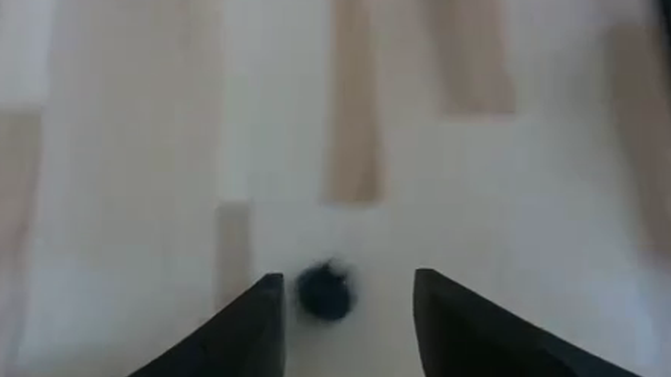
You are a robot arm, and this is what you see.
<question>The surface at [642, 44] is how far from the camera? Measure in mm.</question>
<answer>165 mm from the camera.</answer>
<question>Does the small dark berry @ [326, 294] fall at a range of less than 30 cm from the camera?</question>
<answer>yes</answer>
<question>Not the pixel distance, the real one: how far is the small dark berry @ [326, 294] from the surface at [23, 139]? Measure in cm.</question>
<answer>Somewhere around 8.6 cm.</answer>
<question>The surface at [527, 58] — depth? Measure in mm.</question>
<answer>155 mm from the camera.</answer>
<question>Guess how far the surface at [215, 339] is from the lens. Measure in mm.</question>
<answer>Somewhere near 71 mm.</answer>
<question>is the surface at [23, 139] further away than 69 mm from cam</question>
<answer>yes</answer>
